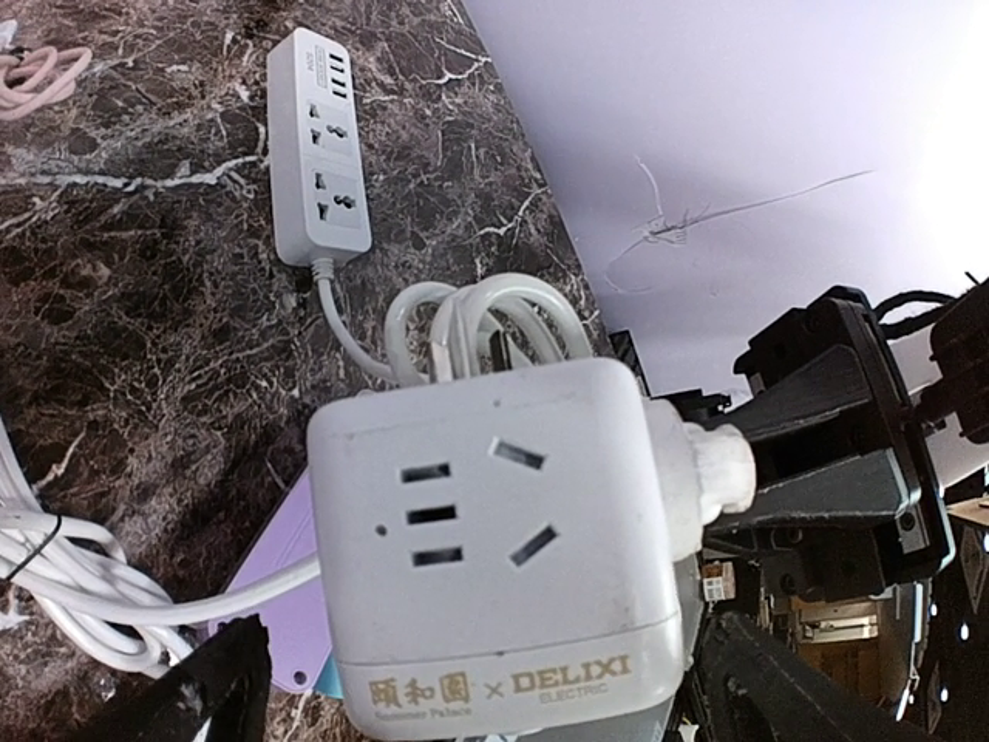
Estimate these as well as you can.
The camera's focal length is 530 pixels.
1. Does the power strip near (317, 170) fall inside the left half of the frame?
yes
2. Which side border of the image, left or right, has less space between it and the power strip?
left
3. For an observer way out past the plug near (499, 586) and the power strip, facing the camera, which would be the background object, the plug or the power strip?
the plug
